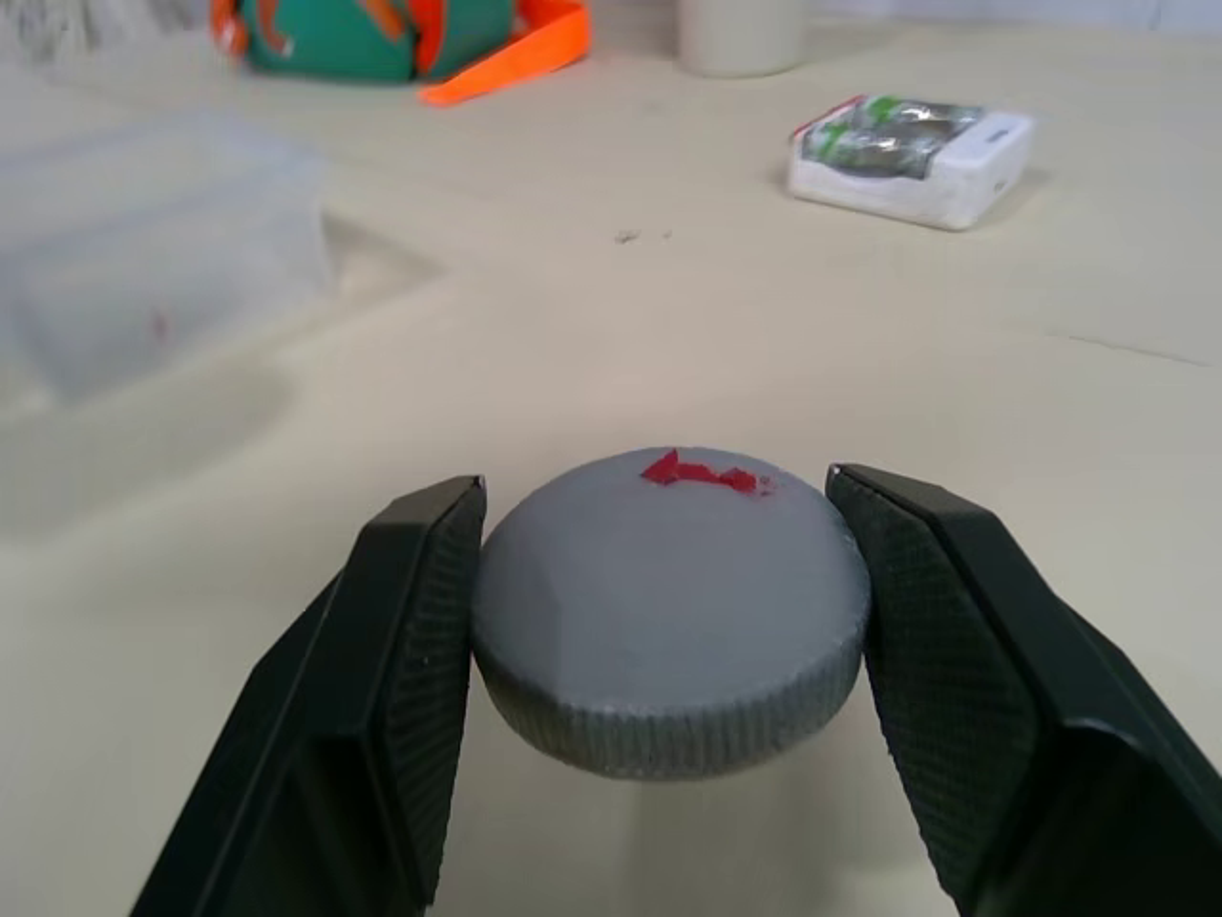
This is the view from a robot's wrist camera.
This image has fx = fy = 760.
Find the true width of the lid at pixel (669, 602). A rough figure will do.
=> 4 cm
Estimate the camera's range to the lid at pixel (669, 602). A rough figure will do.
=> 8 cm
